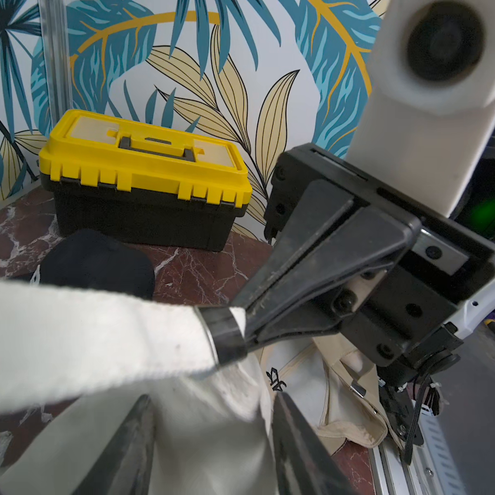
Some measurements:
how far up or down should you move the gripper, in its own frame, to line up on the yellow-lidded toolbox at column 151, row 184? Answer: Down: 1.4 inches.
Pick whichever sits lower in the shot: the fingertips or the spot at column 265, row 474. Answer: The spot at column 265, row 474.
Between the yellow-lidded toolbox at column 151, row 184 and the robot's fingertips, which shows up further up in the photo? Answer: The yellow-lidded toolbox at column 151, row 184.
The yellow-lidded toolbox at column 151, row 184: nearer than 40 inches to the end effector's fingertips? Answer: Yep.
